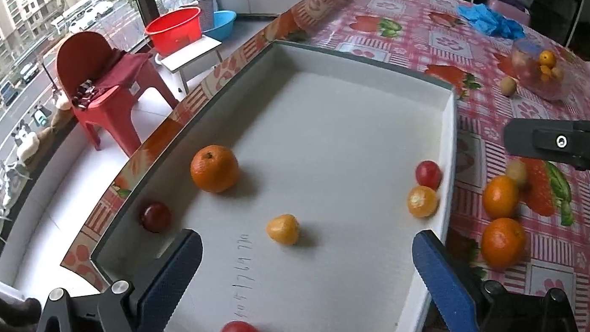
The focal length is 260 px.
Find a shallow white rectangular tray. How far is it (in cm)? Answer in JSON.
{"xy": [452, 138], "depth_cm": 19.0}
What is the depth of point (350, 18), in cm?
41.0
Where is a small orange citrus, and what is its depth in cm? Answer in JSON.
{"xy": [422, 201], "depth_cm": 17.3}
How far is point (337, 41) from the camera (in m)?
0.36
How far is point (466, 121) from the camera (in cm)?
24.9
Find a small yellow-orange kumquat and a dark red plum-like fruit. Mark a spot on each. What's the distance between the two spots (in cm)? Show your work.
Small yellow-orange kumquat: at (283, 229), depth ≈ 16.4 cm
Dark red plum-like fruit: at (155, 216), depth ≈ 17.2 cm
Difference in the image plane ≈ 10.0 cm
Depth difference = 17.2 - 16.4 = 0.8 cm
Distance = √(difference in the image plane² + depth difference²) = √(10.0² + 0.8²) = 10.0 cm
